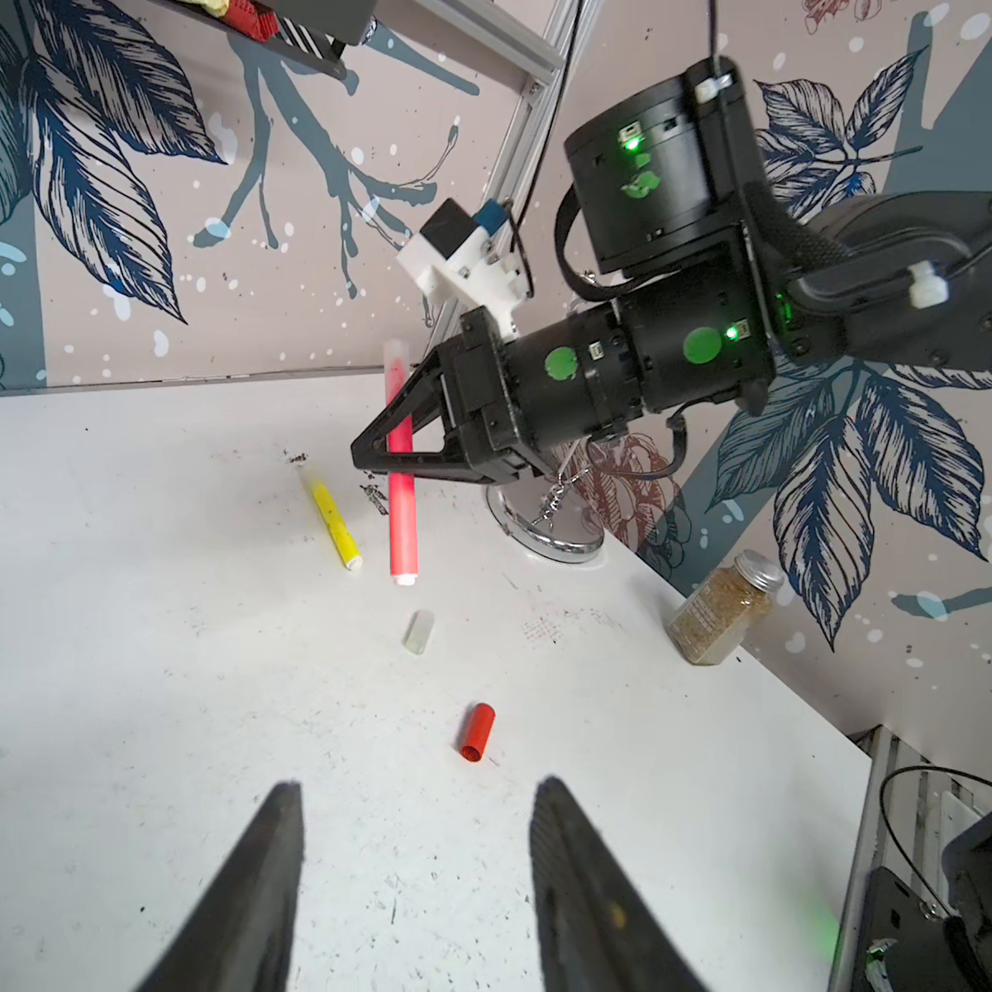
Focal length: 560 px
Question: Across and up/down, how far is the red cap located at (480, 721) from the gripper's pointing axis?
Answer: It's 49 millimetres right and 239 millimetres down in the gripper's frame.

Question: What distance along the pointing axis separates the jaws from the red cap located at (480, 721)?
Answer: Looks like 228 millimetres.

